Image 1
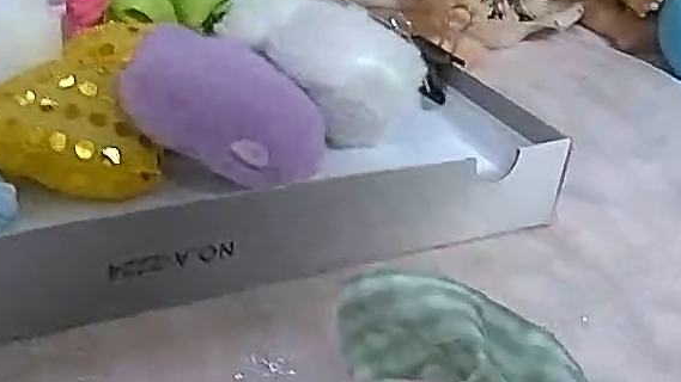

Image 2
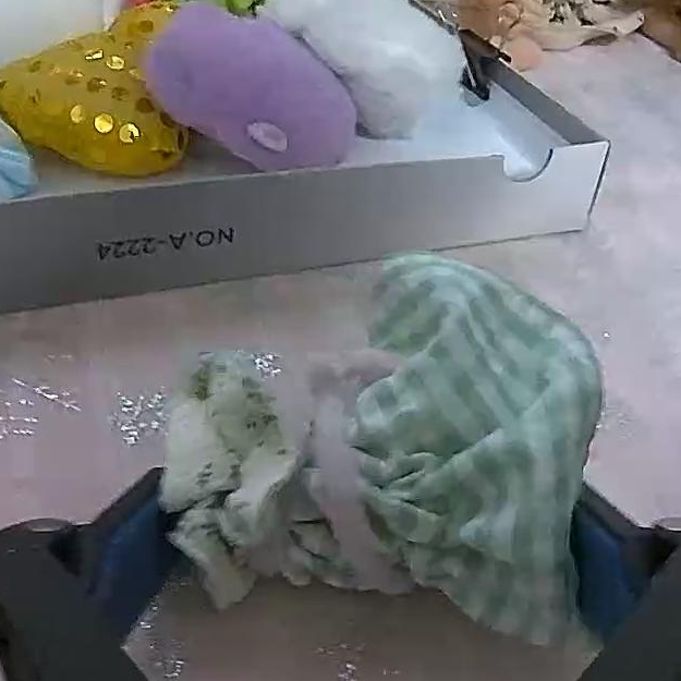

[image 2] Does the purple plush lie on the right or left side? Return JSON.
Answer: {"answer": "left"}
